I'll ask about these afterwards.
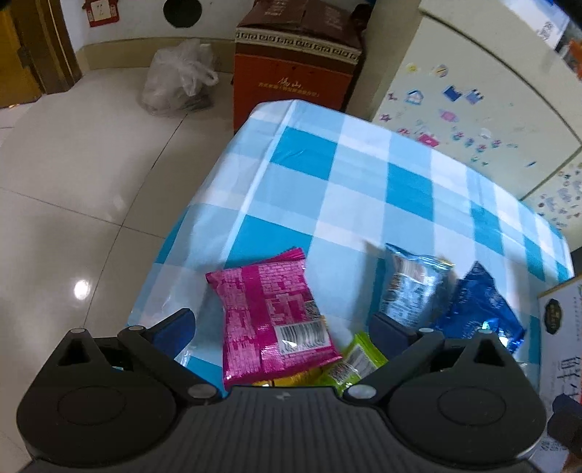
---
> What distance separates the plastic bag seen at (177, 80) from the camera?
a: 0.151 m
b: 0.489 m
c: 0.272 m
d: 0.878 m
b
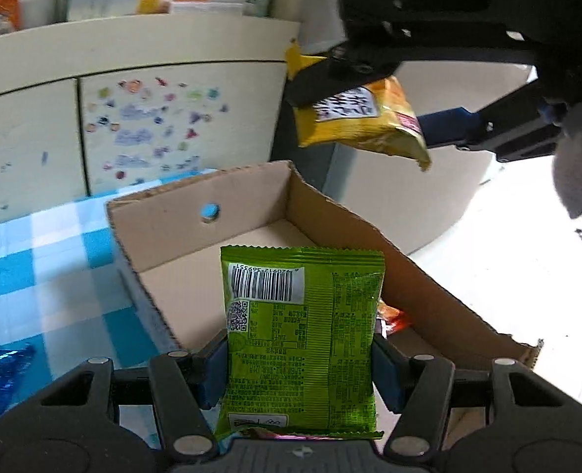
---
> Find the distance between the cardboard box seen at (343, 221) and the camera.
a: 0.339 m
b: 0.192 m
a
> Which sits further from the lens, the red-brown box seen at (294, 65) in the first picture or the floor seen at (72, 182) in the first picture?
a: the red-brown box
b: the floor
b
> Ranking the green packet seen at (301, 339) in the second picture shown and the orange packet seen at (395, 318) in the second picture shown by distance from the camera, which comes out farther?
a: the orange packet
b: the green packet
a
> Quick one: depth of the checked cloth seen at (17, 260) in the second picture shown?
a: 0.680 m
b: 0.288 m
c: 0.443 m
b
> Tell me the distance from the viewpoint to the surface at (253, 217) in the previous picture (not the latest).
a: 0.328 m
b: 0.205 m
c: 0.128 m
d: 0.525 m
b
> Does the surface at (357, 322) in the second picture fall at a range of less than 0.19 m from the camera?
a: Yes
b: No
a
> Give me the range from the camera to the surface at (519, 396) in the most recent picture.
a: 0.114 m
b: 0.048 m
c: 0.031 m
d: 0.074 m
d
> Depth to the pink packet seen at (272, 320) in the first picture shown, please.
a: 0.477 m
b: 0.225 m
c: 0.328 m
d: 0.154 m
d
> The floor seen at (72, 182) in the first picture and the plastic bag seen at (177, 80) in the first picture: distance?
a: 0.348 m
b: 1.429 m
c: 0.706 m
a
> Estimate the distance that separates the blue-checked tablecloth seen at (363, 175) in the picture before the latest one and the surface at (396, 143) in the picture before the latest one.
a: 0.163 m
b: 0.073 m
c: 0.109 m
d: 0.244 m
b
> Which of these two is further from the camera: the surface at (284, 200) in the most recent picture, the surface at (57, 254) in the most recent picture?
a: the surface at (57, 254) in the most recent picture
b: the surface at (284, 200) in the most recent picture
b
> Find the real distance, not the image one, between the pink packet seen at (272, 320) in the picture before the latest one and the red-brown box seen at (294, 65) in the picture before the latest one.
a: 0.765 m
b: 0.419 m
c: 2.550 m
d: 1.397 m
b
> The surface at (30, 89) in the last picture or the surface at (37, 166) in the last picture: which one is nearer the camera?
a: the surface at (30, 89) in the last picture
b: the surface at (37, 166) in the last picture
a
